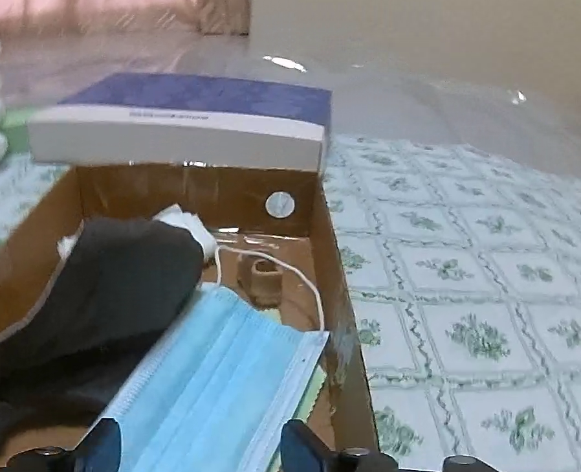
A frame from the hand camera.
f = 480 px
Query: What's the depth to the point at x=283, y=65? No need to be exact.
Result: Depth: 1190 mm.
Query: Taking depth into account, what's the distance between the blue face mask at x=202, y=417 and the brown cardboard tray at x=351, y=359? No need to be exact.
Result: About 85 mm, straight-line.
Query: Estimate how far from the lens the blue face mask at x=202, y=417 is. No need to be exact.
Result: About 241 mm.
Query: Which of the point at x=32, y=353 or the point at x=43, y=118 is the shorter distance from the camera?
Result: The point at x=32, y=353 is closer.
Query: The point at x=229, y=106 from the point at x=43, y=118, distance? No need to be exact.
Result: roughly 231 mm
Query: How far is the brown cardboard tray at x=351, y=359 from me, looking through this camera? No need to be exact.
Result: I'd say 232 mm.
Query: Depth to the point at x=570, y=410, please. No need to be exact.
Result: The point at x=570, y=410 sits about 287 mm away.
